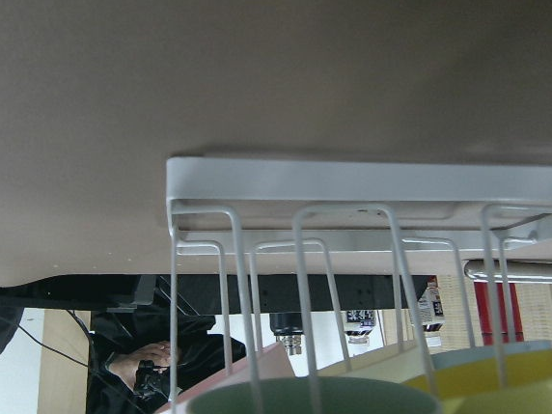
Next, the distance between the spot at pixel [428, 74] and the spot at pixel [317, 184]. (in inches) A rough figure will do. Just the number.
2
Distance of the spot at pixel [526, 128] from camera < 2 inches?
No.
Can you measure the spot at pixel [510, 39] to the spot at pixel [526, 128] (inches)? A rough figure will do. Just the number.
2
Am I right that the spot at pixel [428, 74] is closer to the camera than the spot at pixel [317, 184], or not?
Yes.
